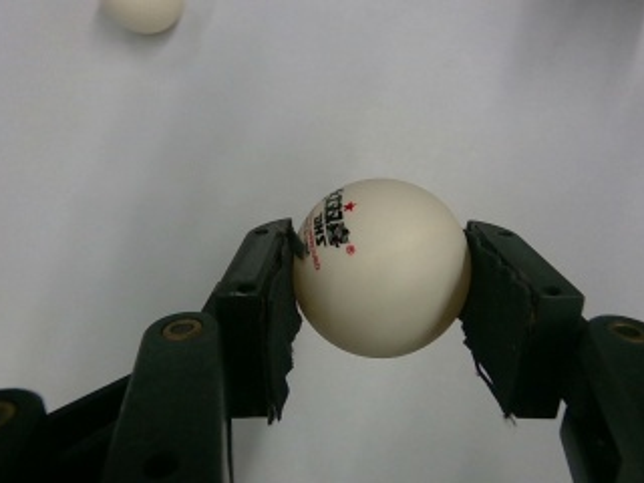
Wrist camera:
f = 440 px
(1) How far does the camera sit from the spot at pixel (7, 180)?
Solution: 22 cm
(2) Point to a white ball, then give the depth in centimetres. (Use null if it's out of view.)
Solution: (381, 268), 8 cm
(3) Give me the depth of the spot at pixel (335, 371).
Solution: 22 cm
